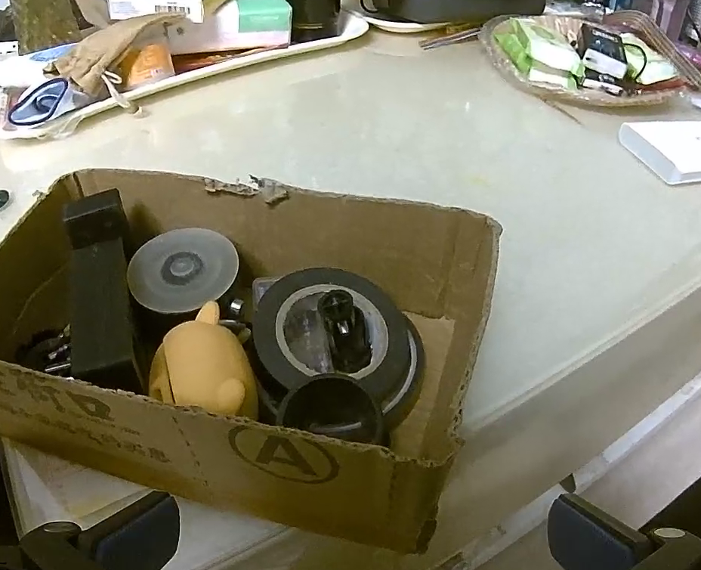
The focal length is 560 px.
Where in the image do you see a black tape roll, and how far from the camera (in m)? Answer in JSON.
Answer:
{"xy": [332, 328], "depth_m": 0.262}

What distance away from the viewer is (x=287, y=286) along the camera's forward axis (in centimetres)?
26.8

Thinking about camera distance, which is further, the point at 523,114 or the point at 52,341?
the point at 523,114

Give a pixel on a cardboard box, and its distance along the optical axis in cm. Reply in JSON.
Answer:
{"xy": [253, 464], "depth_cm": 18.6}

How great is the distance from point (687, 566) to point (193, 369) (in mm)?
189

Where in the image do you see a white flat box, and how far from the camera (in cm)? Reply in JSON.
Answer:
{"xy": [695, 150], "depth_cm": 43.3}

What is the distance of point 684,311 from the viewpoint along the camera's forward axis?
342 millimetres

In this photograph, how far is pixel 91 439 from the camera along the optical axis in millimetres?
215

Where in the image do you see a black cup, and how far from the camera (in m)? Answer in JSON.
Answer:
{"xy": [328, 415], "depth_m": 0.201}

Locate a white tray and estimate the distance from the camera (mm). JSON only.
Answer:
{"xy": [238, 63], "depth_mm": 541}

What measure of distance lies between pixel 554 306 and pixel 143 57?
1.403 ft

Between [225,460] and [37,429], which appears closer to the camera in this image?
[225,460]

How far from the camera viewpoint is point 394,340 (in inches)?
10.36

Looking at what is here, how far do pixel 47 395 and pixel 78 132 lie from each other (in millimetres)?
377

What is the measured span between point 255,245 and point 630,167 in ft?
1.093

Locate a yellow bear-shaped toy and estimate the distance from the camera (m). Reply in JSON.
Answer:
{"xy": [204, 366], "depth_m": 0.219}

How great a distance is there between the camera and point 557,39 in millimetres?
526

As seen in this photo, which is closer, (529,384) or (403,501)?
(403,501)

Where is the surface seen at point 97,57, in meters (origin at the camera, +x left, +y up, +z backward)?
(0.231, 0.216, -0.458)

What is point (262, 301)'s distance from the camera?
0.850ft

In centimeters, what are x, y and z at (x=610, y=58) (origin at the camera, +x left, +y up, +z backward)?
(-27.0, 24.9, -52.4)

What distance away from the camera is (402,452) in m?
0.245

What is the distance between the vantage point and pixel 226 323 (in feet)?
0.875
